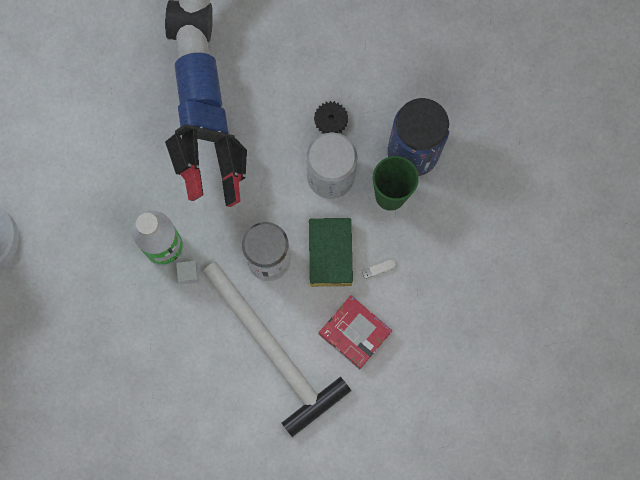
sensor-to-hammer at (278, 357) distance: 1.5 metres
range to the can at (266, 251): 1.4 metres
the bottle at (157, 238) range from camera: 1.4 metres
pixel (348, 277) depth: 1.5 metres
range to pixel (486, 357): 1.5 metres
